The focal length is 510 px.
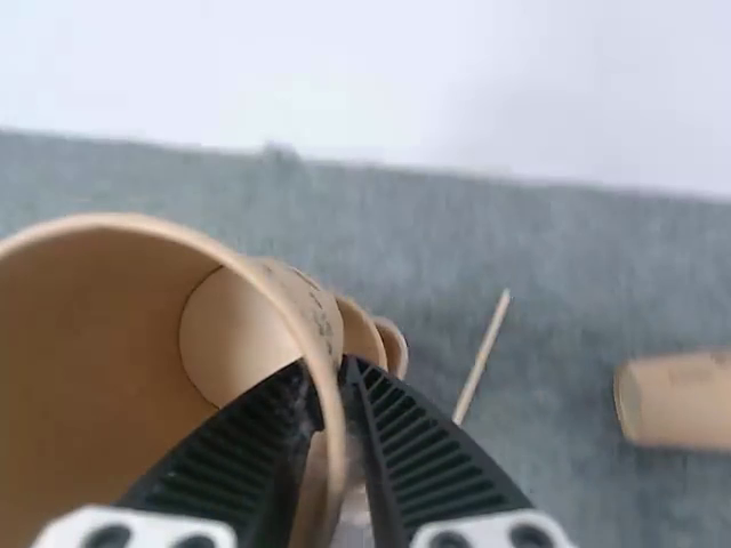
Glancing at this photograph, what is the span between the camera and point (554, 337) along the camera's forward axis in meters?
0.39

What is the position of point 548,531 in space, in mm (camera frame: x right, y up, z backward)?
(26, -38, -77)

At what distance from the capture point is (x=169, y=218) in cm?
46.7

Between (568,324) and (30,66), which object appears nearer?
(568,324)

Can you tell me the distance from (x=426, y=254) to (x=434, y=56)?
0.512 ft

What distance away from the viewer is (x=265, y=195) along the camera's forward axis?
1.557 feet

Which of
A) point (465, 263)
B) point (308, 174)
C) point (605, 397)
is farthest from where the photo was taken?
point (308, 174)

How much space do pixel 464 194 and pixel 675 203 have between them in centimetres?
17.8

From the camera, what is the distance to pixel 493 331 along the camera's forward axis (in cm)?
39.2

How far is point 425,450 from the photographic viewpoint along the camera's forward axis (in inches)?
3.72

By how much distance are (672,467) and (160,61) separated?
504 millimetres

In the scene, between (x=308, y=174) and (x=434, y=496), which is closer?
(x=434, y=496)

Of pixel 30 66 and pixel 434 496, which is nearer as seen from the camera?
pixel 434 496

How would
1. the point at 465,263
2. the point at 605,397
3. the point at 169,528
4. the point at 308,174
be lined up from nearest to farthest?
the point at 169,528 → the point at 605,397 → the point at 465,263 → the point at 308,174

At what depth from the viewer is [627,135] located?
43.5 cm

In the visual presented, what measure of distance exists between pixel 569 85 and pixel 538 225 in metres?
0.11

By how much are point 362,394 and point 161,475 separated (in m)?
0.04

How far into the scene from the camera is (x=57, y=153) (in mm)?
518

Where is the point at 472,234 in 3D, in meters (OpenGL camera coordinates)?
(0.082, 0.034, -0.439)

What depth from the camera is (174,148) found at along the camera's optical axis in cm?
51.2

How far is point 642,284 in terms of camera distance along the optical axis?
0.41 meters

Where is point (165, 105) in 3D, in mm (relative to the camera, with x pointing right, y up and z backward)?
(-198, 158, -484)

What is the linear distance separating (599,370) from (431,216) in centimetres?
18.3
